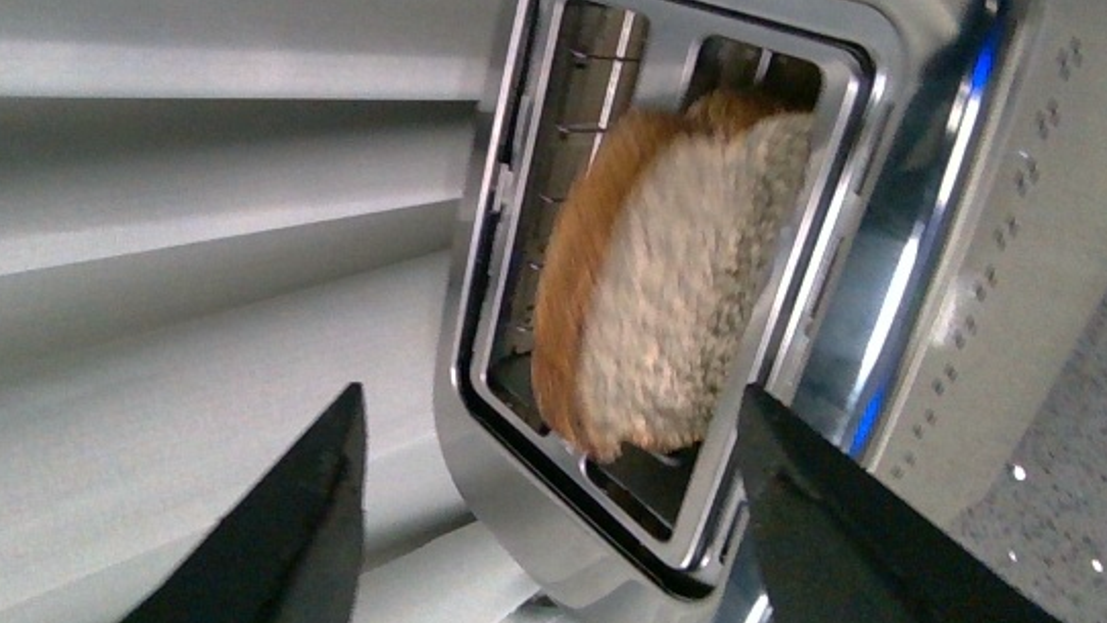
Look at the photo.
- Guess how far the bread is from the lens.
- 20.3 cm
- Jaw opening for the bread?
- 5.4 cm
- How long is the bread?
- 10.6 cm
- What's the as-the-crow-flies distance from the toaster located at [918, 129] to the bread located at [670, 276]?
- 6.4 cm
